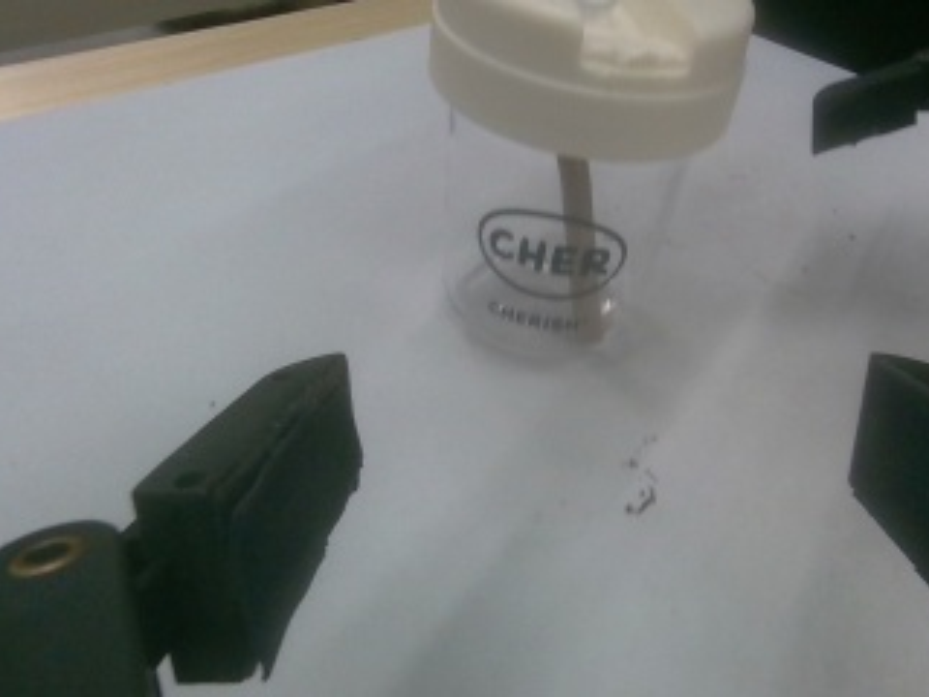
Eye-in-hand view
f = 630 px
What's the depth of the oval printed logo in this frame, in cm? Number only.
17.9
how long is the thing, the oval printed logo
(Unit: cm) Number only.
4.1
